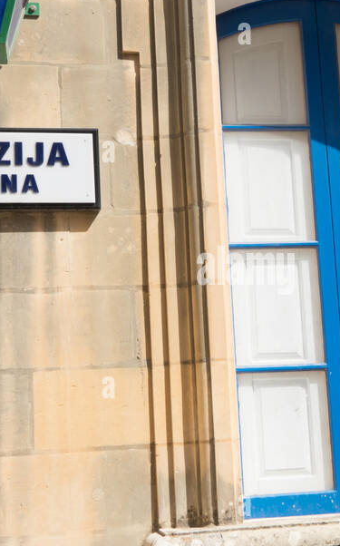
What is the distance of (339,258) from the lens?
199 inches

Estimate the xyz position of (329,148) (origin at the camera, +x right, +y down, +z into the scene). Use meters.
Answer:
(0.86, -0.67, 5.18)

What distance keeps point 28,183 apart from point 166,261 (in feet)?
2.44

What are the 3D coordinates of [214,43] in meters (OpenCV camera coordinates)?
(0.23, -1.15, 4.90)

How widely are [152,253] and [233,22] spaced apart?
1494 millimetres

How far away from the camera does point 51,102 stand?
4.80 m

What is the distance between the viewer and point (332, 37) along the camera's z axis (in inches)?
210

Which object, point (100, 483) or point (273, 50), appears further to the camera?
point (273, 50)

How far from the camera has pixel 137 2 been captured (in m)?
4.95

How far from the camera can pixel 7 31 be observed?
4.41 metres

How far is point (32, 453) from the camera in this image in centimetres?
445

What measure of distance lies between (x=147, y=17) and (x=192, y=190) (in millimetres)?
942

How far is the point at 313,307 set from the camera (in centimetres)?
501

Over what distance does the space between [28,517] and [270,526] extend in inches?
43.2

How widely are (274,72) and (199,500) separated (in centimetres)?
234

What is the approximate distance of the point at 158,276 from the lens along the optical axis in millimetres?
4651

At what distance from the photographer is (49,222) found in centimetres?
467

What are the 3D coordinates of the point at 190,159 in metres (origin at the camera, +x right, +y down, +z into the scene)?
(0.10, -0.55, 4.74)

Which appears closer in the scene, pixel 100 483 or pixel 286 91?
pixel 100 483

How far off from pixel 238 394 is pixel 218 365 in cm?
45
